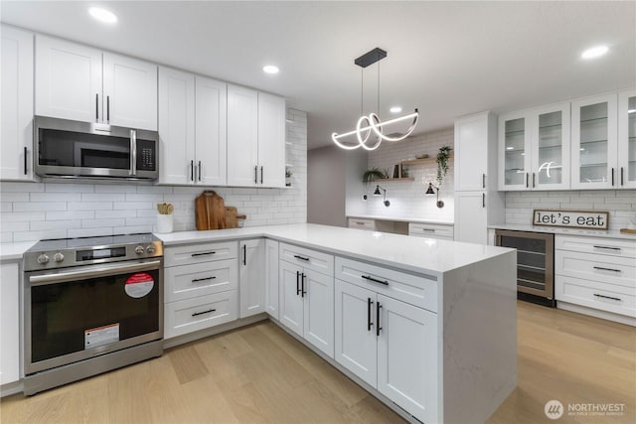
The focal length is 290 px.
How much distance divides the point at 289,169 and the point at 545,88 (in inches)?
119

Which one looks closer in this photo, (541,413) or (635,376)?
(541,413)

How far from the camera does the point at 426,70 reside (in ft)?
8.91

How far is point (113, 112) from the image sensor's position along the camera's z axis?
2.41 meters

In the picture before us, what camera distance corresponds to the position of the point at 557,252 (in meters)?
3.36

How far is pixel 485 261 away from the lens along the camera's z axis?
1628mm

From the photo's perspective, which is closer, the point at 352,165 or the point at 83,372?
the point at 83,372

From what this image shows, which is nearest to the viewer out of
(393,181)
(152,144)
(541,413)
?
(541,413)

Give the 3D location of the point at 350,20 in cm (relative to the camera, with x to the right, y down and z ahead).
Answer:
(22, -131, 196)

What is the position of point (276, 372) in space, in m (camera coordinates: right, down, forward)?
(-0.30, 1.18, 2.12)

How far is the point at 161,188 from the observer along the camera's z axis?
2.89 meters

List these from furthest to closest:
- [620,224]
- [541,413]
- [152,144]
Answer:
[620,224] > [152,144] > [541,413]

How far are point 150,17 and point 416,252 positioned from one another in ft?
7.76

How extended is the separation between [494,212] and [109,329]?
14.9ft

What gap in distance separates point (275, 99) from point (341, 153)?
2964mm

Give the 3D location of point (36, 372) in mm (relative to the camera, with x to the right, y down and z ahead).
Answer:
(-1846, 1055, 1883)

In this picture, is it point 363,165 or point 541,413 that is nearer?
point 541,413

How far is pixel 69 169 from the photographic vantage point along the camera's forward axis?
2.17 metres

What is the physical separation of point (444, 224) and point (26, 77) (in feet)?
15.8

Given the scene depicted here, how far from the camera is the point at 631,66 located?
2.61 m

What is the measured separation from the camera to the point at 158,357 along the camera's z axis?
2.32 m

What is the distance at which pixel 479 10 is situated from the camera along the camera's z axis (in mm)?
1857

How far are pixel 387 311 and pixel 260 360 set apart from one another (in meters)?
1.21
